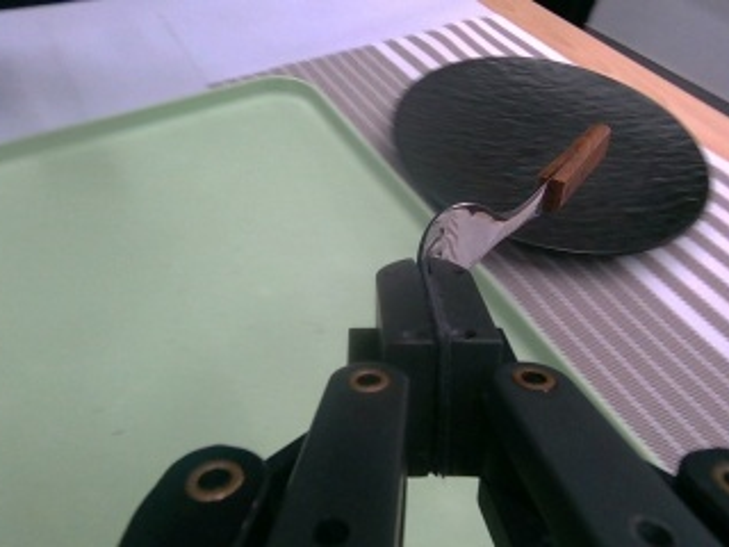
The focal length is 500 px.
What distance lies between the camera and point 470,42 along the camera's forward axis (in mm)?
444

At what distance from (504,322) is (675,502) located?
205 millimetres

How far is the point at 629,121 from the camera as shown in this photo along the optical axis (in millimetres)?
350

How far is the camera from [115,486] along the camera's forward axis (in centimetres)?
20.0

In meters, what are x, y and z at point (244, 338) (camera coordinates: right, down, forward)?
(-0.059, 0.032, 0.245)

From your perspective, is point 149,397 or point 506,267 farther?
point 506,267

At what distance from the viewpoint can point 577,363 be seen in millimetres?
243

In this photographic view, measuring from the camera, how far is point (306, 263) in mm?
275

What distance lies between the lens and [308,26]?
17.68 inches

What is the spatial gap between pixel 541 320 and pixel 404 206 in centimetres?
10.4

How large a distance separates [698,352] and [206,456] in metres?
0.269

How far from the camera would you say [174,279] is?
0.266 metres

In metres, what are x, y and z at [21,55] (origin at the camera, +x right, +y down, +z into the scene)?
(-0.273, -0.174, 0.398)

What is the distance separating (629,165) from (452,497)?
24.8 cm

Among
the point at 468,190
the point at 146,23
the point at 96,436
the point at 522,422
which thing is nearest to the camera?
the point at 522,422

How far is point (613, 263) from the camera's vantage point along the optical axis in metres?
0.285

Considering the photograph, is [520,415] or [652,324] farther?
[652,324]
